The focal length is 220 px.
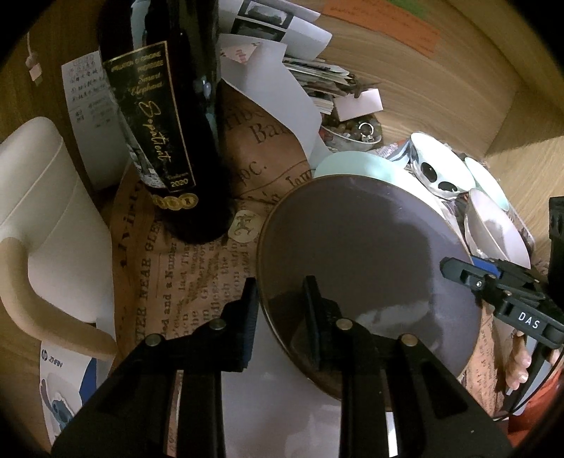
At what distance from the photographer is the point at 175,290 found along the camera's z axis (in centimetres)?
15.7

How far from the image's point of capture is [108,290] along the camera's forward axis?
3.96 inches

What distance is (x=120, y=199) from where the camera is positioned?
0.149 metres

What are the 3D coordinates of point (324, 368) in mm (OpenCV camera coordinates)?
(15, 51, 65)

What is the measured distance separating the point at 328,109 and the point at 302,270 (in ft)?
0.601

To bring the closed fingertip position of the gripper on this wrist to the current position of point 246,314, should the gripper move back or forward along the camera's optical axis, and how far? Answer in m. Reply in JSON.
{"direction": "back", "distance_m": 0.044}

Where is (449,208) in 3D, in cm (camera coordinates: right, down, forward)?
(27.0, -3.0, 26.8)

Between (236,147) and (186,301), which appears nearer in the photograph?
(186,301)

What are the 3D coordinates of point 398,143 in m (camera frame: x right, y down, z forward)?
(0.182, -0.131, 0.285)

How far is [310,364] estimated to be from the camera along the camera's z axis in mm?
88

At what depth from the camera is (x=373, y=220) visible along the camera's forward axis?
17.8 centimetres

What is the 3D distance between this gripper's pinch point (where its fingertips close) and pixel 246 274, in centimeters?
4.0

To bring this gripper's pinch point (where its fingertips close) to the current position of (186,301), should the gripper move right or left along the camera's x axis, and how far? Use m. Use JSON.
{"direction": "left", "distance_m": 0.073}

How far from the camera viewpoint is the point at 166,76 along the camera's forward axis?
0.073 metres

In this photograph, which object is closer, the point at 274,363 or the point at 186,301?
the point at 274,363

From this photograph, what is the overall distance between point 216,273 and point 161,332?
6.7cm

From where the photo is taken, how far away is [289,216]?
0.498 feet

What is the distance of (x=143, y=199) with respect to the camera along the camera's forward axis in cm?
16.8

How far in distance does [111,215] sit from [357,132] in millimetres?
293

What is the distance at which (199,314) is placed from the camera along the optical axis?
0.458ft

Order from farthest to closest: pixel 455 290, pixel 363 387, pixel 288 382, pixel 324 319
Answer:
pixel 455 290
pixel 288 382
pixel 324 319
pixel 363 387

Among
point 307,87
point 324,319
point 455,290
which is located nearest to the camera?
point 324,319

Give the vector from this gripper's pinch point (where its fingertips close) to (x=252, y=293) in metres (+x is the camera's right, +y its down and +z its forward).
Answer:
(-0.014, -0.001, -0.026)

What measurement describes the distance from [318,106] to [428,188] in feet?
0.706

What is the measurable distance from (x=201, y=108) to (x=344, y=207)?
0.435 feet

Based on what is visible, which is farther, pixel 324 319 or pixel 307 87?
pixel 307 87

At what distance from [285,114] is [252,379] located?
209 mm
